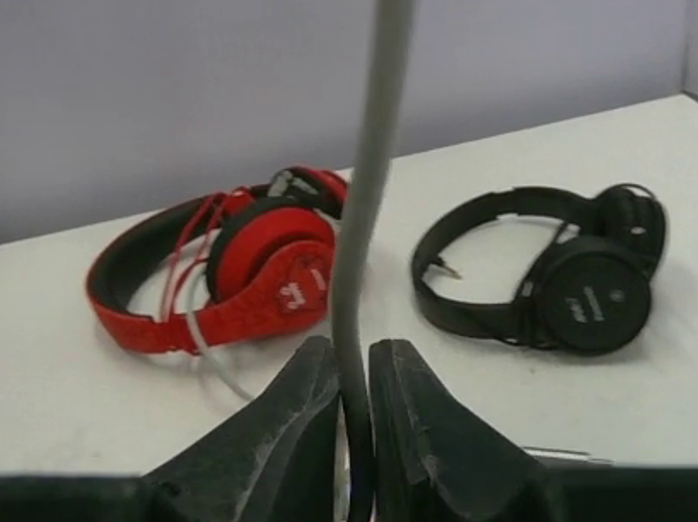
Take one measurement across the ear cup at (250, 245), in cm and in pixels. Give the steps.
True size ≈ 7.3 cm
Opposite edges: (208, 266), (314, 214)
Size in the image = √((314 − 208)² + (266 − 214)²) = 118 px
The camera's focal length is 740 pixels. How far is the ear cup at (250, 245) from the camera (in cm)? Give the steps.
Depth = focal length × true size / size in the image = 740 × 7.3 / 118 = 45.8 cm
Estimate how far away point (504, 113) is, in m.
0.740
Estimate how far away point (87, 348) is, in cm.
51.5
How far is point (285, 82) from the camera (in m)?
0.671
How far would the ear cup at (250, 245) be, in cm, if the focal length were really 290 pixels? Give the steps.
Depth = focal length × true size / size in the image = 290 × 7.3 / 118 = 17.9 cm
